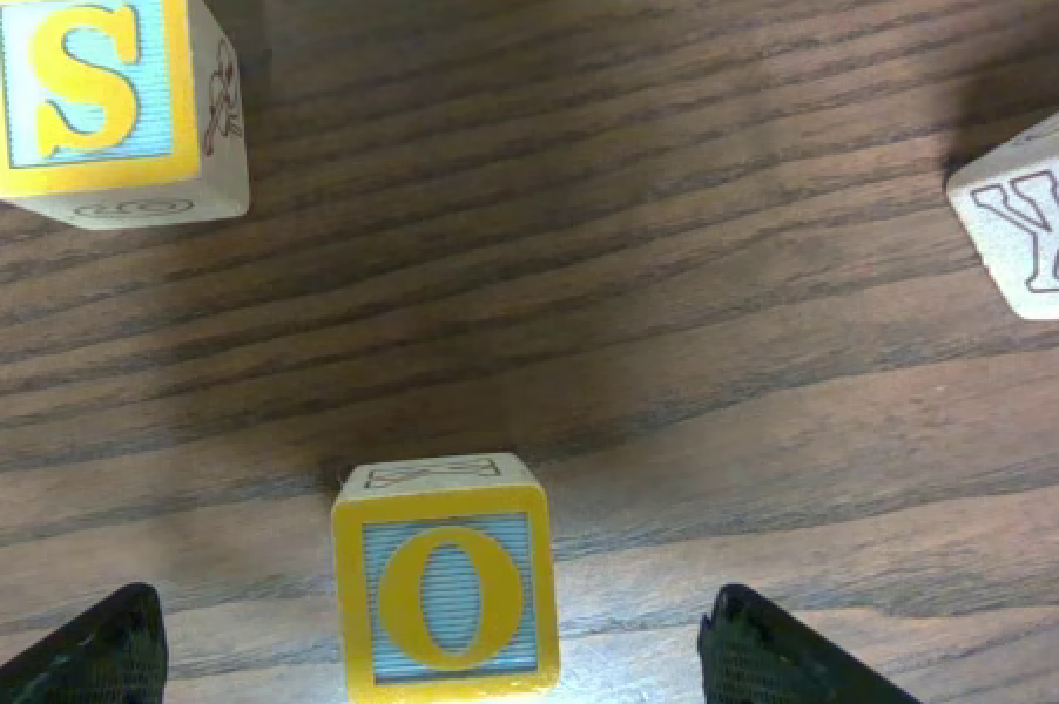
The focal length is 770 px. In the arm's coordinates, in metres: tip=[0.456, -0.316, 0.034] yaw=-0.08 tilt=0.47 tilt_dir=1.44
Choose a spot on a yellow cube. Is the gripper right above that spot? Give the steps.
Yellow cube: at (440, 519)
Where the gripper would land: (419, 610)
Error right in the image ≈ 0.003 m
Error up in the image ≈ 0.012 m
Image right, in the arm's axes = (cos(yaw), sin(yaw)) = (cos(-0.08), sin(-0.08)) = (0.997, -0.080)
Image up, in the arm's axes = (-sin(yaw), cos(yaw)) = (0.080, 0.997)
Move = error right * image right + error up * image up = 0.003 * (0.997, -0.080) + 0.012 * (0.080, 0.997) = (0.004, 0.012) m
Goal = tip + move = (0.456, -0.316) + (0.004, 0.012) = (0.460, -0.304) m
Distance to move = sqrt(0.004^2 + 0.012^2) = 0.013 m
Lined up (within 0.02 m)? 0.013 < 0.02, so yes
